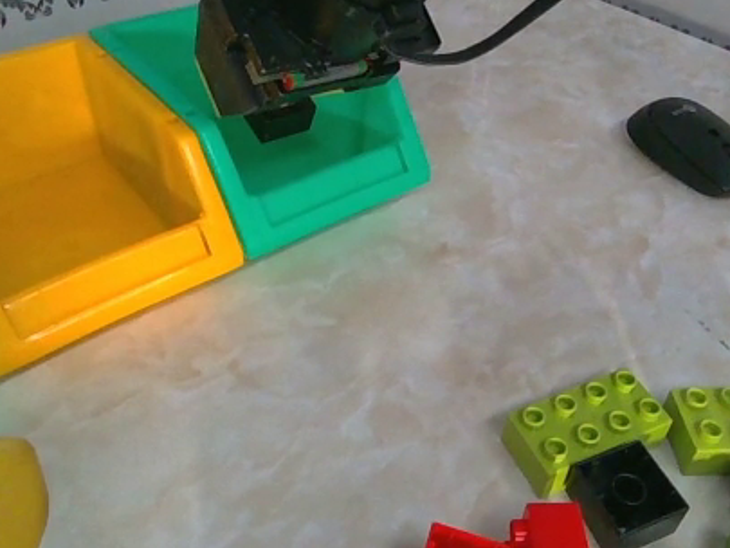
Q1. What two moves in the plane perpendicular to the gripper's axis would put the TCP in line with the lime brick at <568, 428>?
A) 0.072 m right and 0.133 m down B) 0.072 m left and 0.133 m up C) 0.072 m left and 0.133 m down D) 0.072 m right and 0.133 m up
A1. A)

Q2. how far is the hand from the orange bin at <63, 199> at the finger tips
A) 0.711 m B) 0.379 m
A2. B)

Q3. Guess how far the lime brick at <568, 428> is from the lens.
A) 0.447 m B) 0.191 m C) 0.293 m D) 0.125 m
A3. C)

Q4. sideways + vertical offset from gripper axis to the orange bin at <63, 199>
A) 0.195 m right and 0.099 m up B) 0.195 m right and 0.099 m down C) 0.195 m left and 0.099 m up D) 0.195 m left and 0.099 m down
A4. D)

